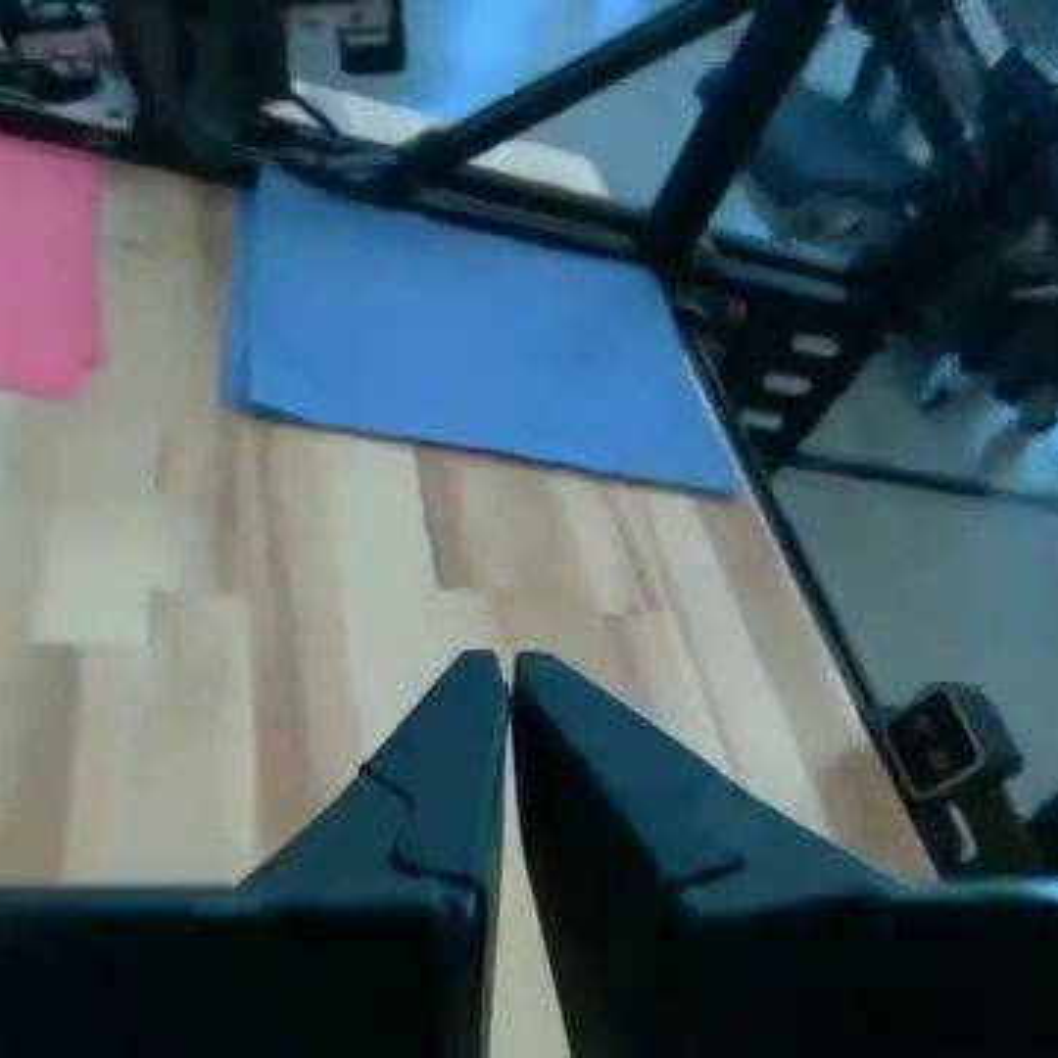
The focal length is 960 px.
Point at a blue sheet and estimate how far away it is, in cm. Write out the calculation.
Position in the image: (436, 333)
Endpoints: (234, 284), (693, 386)
Size in pixels = √((693 − 234)² + (386 − 284)²) = 470 px
Real size ≈ 31.3 cm
Depth = focal length × real size / size in pixels = 960 × 31.3 / 470 = 63.9 cm
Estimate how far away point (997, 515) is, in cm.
216.6
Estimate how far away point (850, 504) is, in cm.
201.6
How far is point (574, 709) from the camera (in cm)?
8.8
